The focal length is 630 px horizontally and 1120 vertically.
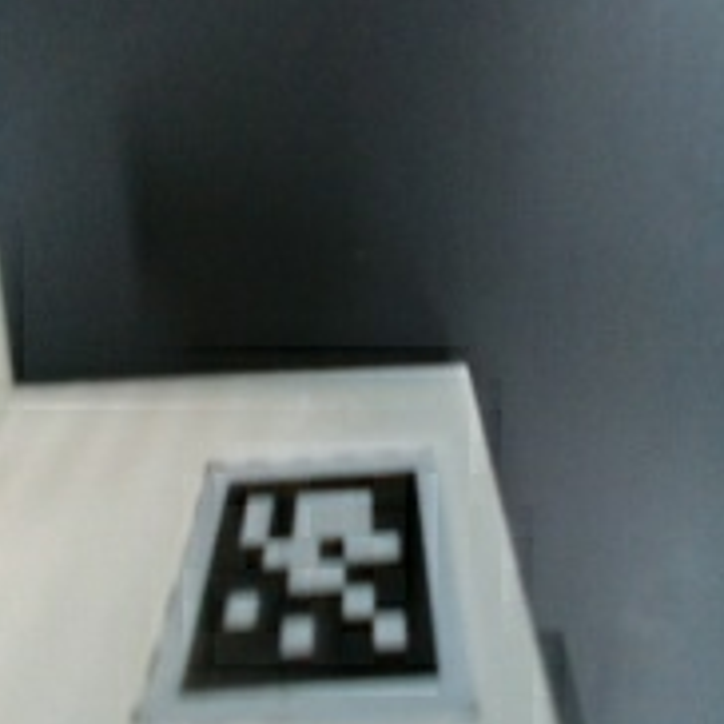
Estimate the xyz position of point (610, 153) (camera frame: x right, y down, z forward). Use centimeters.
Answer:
(3.0, -1.4, 7.5)

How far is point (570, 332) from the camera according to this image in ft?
0.262

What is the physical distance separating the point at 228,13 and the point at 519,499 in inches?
2.00

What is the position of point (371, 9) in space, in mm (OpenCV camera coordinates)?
(1, -23, 72)

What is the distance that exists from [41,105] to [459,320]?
5.2 cm

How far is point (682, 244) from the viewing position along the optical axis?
0.255 ft

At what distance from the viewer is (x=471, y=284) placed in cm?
7.8

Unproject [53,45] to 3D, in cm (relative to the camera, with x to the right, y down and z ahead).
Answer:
(-3.5, -2.0, 7.3)

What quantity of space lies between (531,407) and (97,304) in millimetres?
56

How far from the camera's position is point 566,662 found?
9.0cm

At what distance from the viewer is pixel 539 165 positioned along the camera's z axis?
0.075 meters

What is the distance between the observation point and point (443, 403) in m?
0.076

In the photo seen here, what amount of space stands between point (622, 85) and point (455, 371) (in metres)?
0.028

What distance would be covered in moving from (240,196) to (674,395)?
0.058 metres

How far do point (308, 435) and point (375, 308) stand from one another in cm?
1.3

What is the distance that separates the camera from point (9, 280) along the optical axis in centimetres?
7.9

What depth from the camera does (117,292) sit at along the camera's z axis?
0.079 meters

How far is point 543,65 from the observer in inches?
2.88
